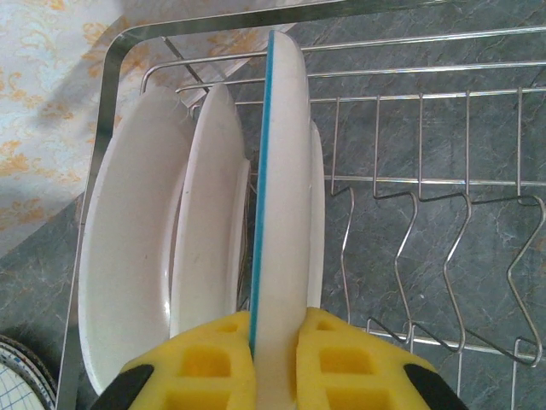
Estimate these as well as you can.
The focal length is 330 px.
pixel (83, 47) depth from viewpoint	22 cm
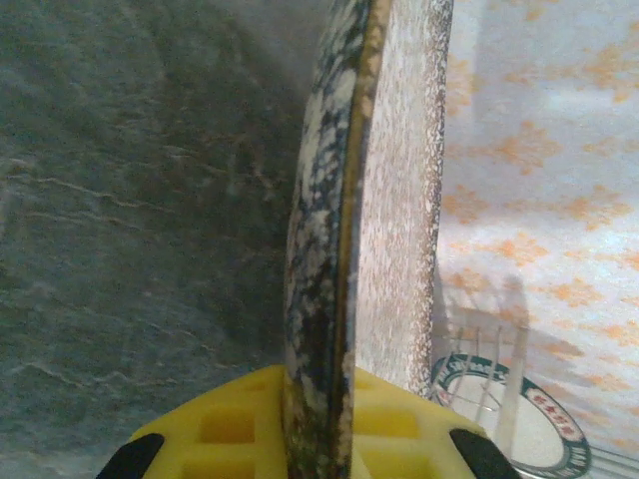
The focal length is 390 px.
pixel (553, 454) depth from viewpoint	41 cm
